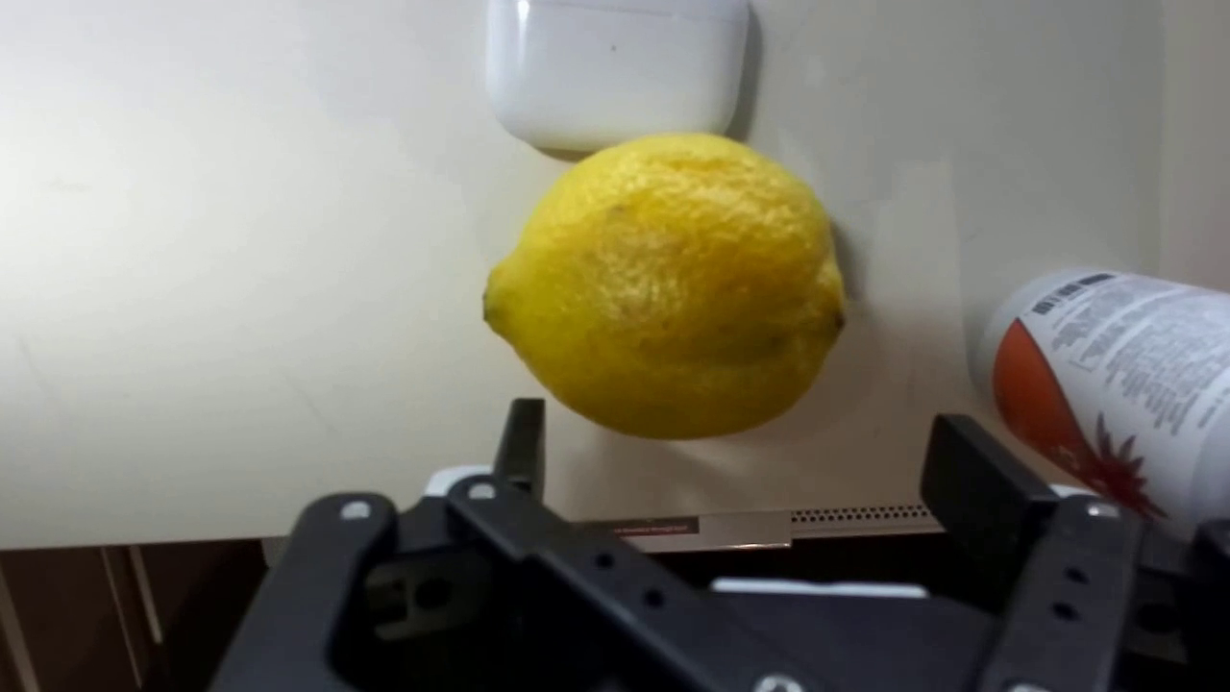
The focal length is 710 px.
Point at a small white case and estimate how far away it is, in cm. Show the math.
Position in the image: (616, 78)
Edge pixels: (484, 79), (741, 79)
Apparent span = 741 - 484 = 257 px
Physical span ≈ 6.0 cm
Depth = focal length * physical span / apparent span = 710 * 6.0 / 257 = 16.6 cm
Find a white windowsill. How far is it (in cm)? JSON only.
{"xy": [241, 336], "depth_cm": 19.5}
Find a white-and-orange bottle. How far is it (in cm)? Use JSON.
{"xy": [1124, 385], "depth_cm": 13.3}
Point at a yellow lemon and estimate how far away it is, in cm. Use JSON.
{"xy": [669, 287], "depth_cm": 13.2}
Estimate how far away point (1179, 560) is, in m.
0.112
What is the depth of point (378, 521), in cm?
10.4
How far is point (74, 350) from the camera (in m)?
0.197
